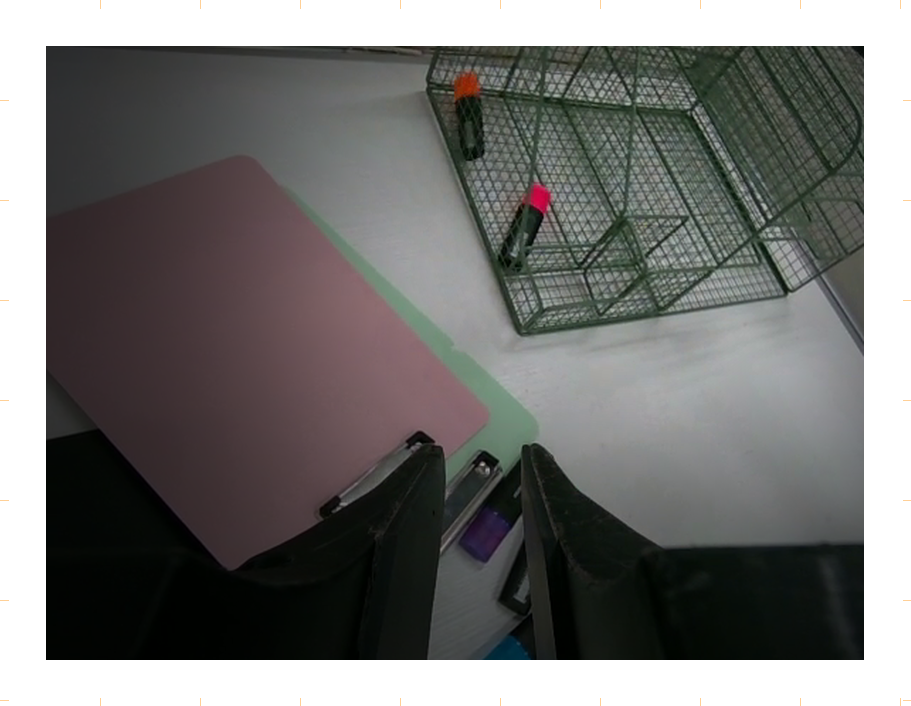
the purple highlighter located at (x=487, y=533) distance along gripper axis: 9.4 centimeters.
